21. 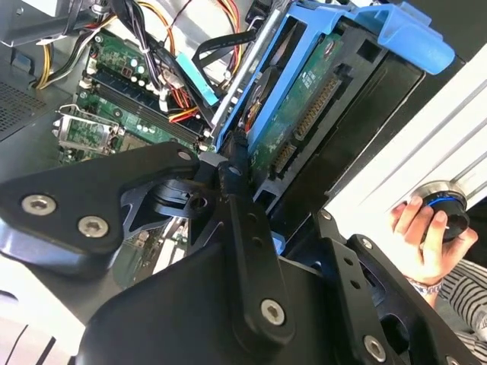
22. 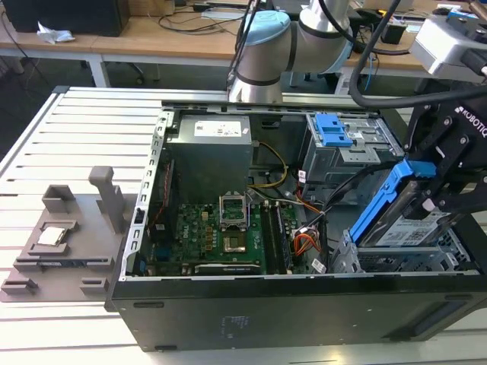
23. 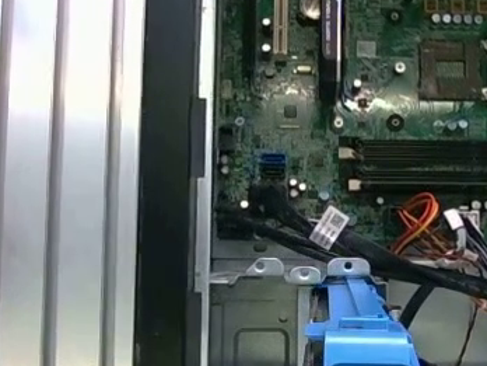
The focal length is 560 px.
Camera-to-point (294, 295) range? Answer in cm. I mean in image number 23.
37.5 cm
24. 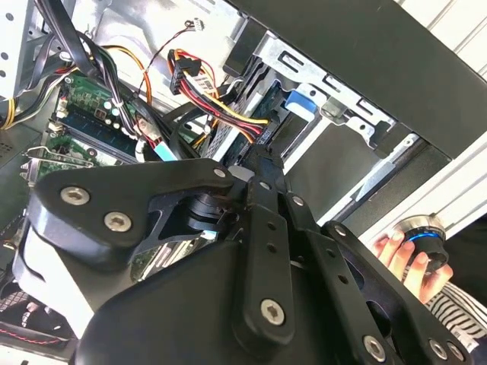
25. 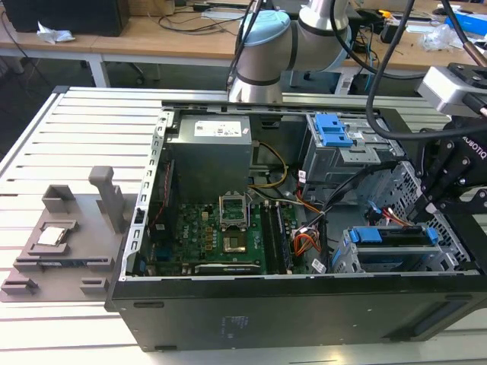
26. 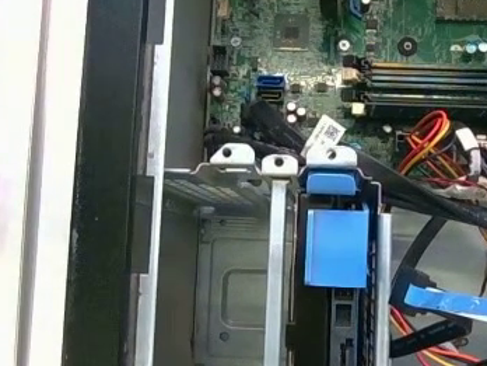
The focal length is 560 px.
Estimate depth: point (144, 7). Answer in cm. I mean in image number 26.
19.0 cm
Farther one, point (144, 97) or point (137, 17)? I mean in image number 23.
point (137, 17)
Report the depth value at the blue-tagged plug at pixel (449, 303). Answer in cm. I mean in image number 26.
16.7 cm
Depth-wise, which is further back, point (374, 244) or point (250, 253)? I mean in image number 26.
point (250, 253)
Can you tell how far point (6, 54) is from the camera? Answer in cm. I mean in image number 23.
42.1 cm
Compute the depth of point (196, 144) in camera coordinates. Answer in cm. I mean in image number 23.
22.4 cm
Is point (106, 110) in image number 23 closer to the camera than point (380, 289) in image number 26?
no
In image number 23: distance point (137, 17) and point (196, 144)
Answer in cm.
22.5 cm
